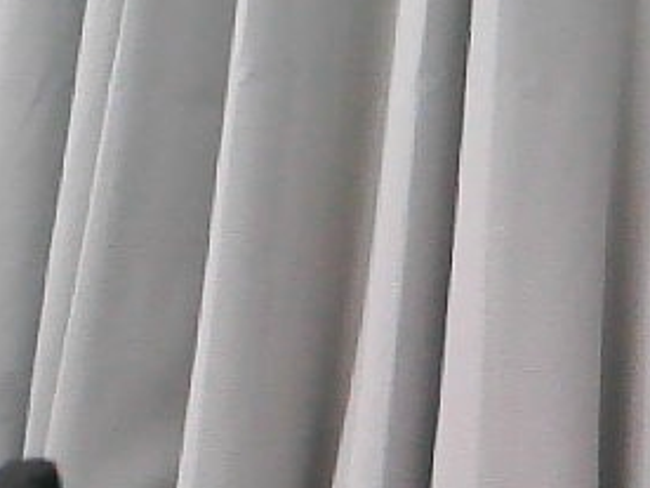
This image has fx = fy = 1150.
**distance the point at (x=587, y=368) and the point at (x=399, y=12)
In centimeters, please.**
Estimated: 26.9cm.

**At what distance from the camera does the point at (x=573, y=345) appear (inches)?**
About 23.4in.

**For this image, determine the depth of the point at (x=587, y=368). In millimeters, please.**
It's about 593mm away.

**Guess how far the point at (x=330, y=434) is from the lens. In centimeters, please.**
71.4cm or so.

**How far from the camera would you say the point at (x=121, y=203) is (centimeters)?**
Maybe 76.0cm.

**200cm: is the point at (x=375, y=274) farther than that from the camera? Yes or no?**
no

